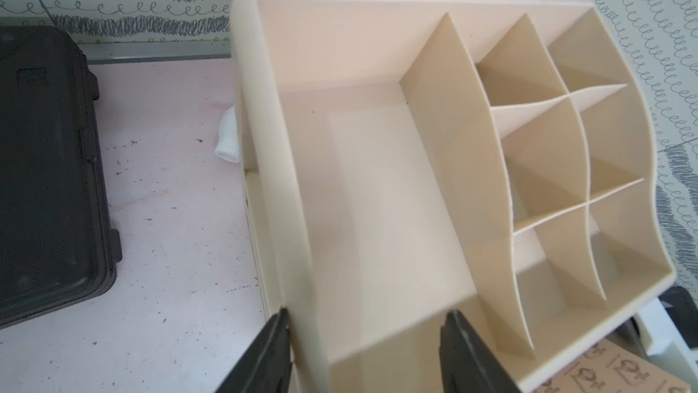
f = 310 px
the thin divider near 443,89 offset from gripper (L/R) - Right by 4.0 cm.
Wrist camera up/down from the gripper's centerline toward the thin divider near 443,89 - Up.
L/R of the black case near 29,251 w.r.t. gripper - Left.
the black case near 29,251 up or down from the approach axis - Down.
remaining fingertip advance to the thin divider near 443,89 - 9.5 cm.
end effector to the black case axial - 10.4 cm.
